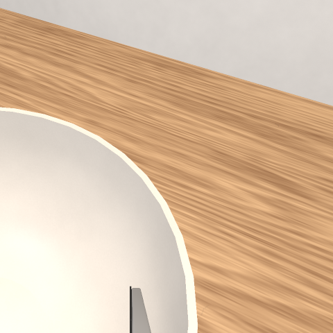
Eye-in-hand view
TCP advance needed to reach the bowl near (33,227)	6.8 cm.
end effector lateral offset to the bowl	2.0 cm left.
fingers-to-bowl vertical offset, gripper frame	0.7 cm up.
